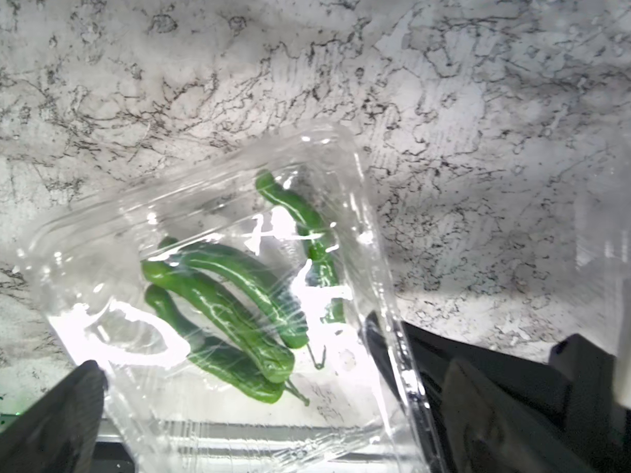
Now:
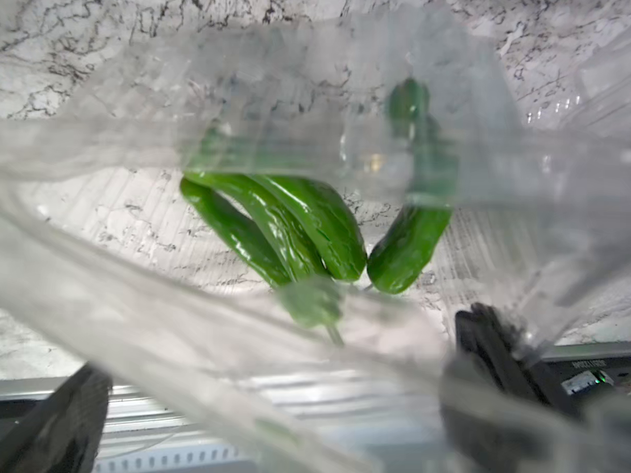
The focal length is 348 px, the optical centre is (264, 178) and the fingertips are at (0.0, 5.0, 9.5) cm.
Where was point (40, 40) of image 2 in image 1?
[209, 122]
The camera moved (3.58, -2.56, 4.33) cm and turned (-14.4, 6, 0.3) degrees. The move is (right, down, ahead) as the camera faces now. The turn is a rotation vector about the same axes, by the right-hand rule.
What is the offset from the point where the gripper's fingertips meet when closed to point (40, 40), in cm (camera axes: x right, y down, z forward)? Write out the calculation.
Match in image 1: (209, 122)
Lens distortion: small
Without the rotation = (209, 122) rotated by (14.4, -6, -0.3) degrees = (164, 24)
Shift in x = 164 - 40 = 124 px
Pixels from centre = 164 - 264 = -100 px
Depth = (focal length · move right - pixels from centre · move ahead) / shift = (348 · 3.58 - (-100) · 4.33) / 124 = (1245.84 - (-433)) / 124 = 1678.84 / 124 = 13.5 cm
Right of the camera ≈ -8.7 cm
Down from the camera ≈ -5.1 cm
From the fingertips = (right, down, depth) - fingertips = (-8.7, -5.1, 13.5) - (0.0, 5.0, 9.5) = (-8.7, -10.1, 4.0) cm
If I closed now, would that point be between the fingertips? no
